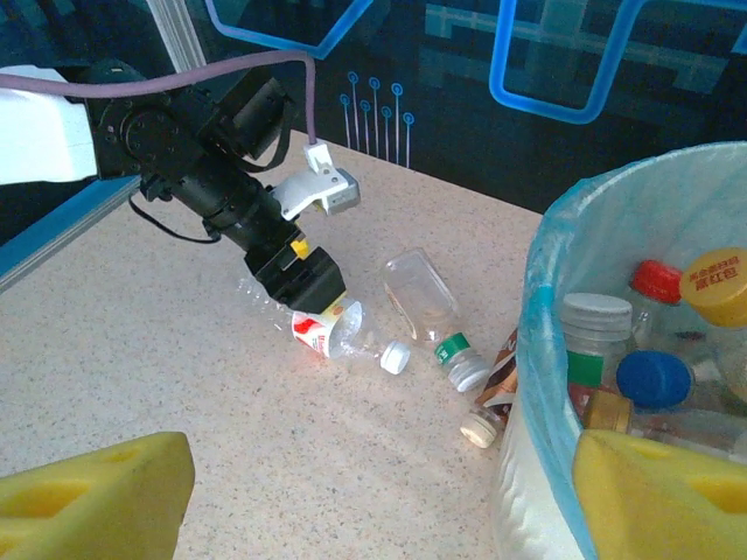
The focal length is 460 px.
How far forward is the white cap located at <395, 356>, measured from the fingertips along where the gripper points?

0.349 m

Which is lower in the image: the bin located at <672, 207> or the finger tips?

the finger tips

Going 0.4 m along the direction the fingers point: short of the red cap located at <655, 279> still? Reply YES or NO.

NO

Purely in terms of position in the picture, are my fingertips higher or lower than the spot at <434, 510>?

higher

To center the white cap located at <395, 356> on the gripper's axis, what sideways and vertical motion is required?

0.019 m right / 0.221 m down

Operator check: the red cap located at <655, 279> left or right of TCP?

right

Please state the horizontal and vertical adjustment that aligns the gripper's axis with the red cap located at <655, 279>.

0.174 m right / 0.051 m down

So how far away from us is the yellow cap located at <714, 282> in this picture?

0.184 m

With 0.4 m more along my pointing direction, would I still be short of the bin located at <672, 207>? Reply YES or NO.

NO

